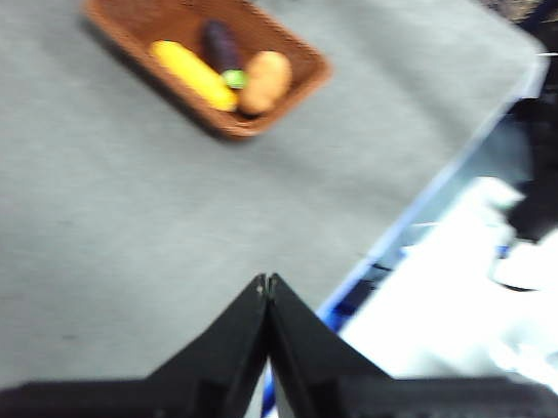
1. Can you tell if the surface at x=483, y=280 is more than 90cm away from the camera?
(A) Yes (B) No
(B)
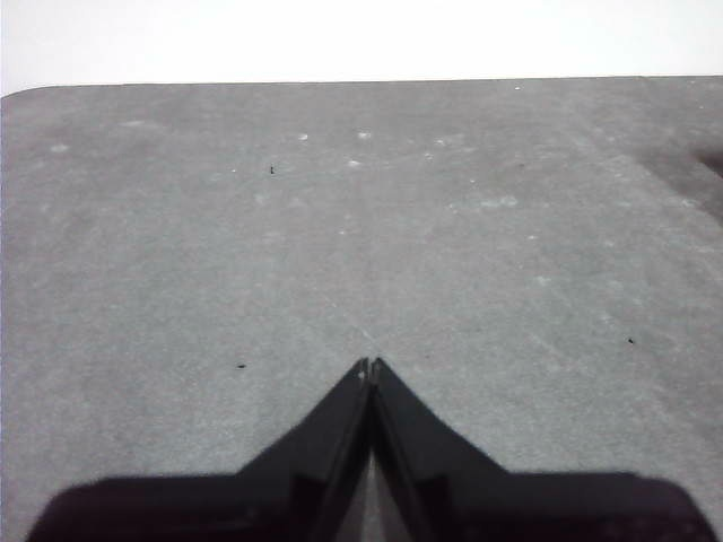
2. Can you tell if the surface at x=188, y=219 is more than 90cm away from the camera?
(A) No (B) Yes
(A)
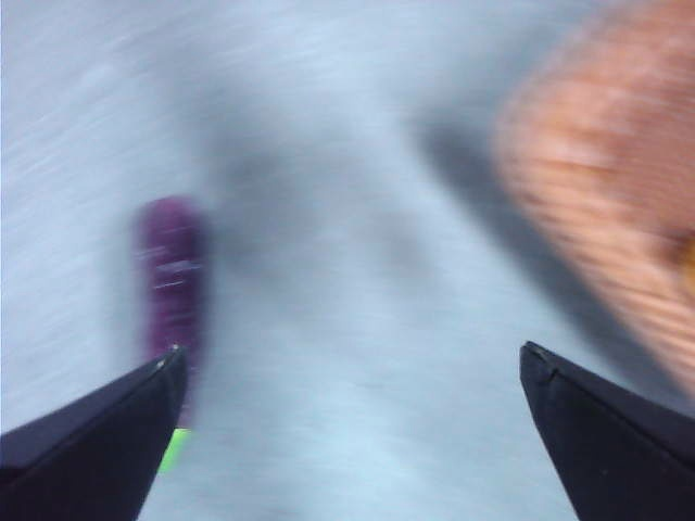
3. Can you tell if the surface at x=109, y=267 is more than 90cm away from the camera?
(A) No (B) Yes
(A)
